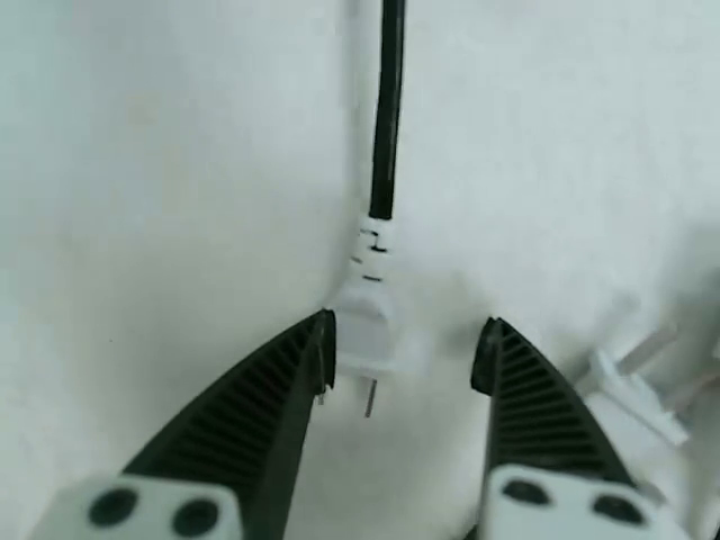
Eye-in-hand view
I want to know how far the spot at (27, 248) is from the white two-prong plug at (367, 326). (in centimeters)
10.7 centimeters.
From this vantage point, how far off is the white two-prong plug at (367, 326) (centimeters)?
14.3 centimeters.
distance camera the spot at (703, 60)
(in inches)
4.5 inches.
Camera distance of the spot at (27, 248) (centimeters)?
15.7 centimeters.
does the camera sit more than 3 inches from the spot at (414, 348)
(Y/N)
Y.
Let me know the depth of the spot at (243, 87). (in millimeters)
132 millimeters.
